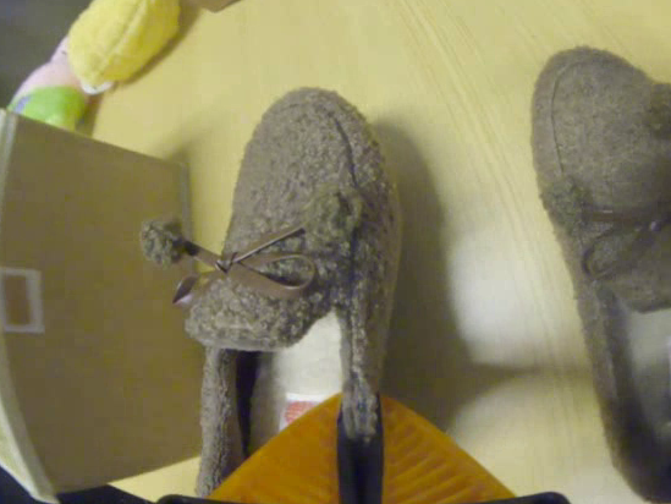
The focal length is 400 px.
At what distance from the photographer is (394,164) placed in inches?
9.33

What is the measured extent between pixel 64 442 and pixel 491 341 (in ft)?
0.828

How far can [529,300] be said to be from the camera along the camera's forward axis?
187mm

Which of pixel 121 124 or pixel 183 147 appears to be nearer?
pixel 183 147

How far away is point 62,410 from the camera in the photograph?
0.581 ft

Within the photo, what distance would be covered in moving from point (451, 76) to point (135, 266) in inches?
10.53

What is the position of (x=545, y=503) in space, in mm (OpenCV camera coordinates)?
(44, 63, 61)

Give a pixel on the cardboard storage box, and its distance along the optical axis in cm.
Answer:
[89, 317], 22.0 cm

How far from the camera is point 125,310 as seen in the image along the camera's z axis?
9.80 inches

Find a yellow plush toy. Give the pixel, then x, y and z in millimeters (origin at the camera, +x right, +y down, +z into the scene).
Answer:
[124, 26], at (-247, -287, 336)

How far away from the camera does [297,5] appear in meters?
0.318

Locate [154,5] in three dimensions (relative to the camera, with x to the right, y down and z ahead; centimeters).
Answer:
(-21.9, -32.3, 34.5)

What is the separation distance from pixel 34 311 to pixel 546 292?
0.286 m

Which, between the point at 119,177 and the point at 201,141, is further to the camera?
the point at 201,141

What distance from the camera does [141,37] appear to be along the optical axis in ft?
1.176

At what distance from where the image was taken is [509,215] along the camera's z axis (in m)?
0.201

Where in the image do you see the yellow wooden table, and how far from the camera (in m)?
(505,36), 0.220 m

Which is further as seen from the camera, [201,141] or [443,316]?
[201,141]

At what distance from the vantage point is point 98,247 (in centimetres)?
24.3

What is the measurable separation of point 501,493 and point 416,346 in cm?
13.3
